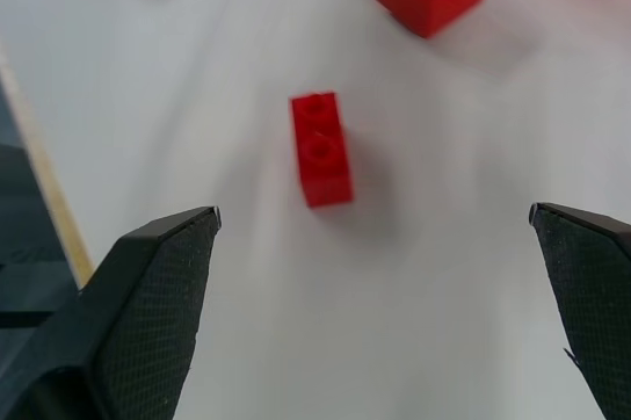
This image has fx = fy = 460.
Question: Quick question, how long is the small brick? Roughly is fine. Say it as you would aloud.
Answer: four centimetres

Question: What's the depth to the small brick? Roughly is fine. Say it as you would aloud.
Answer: fifteen centimetres

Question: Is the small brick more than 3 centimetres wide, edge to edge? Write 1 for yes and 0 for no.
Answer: 0

